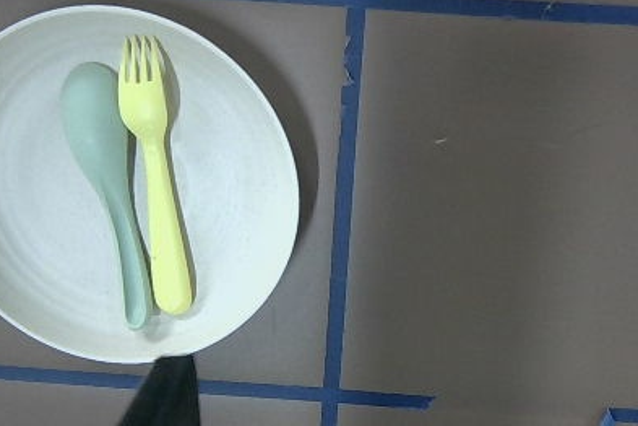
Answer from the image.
> If the gripper were to line up with the fork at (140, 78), would it shift left or right?
In the photo, the fork is found to the left of the gripper.
> Compute the depth of the fork in camera coordinates. (in cm) Roughly is fine.
Seen from the camera, the fork lies at a depth of 40 centimeters.
> Quick one: depth of the spoon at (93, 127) (cm)? Roughly is fine.
From where the picture was taken, the spoon is about 40 centimeters away.
> What direction, left or right, puts the gripper in line with the spoon?
The spoon lies to the gripper's left.
> how far do I still have to push forward to be even with the plate at (21, 220)
(in cm) Roughly is fine.
Ignoring sideways offset, the plate at (21, 220) is ahead of the fingertips along the gripper's axis by 26 centimeters.
> Which way must you shift to be aligned with the plate at (21, 220): left or right?
To center on the plate at (21, 220), the arm must translate left.
> In the wrist-mounted camera's picture, how far above or below the tool's aim does the fork appear (cm)? Roughly is fine.
The up/down offset of the fork from the tool axis, in the gripper frame, is 5 centimeters up.
